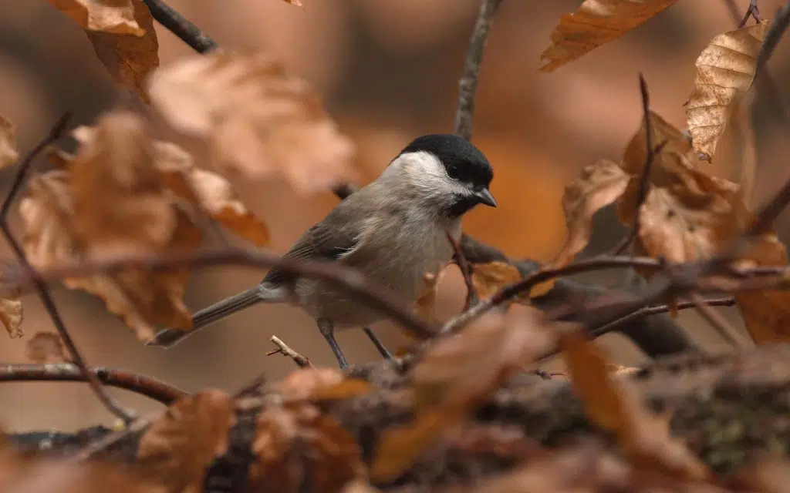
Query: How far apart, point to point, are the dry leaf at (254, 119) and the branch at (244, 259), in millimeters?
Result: ~46 millimeters
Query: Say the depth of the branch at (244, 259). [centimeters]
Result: ~32.6 centimeters
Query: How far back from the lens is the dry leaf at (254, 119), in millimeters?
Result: ~351 millimeters
